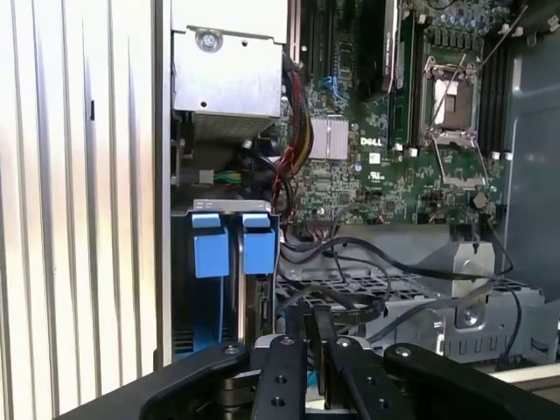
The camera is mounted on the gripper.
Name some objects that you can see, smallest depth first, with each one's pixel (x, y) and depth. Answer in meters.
1. blue plastic drive bracket: [211, 244]; 0.214 m
2. blue plastic drive bracket: [259, 236]; 0.220 m
3. black cable: [255, 156]; 0.280 m
4. multicolored wire bundle: [297, 150]; 0.298 m
5. black cable: [486, 289]; 0.301 m
6. corrugated metal panel: [78, 304]; 0.342 m
7. black cable: [503, 361]; 0.349 m
8. silver heatsink: [331, 134]; 0.362 m
9. black cable: [335, 224]; 0.374 m
10. green motherboard: [388, 168]; 0.393 m
11. black cable: [475, 236]; 0.435 m

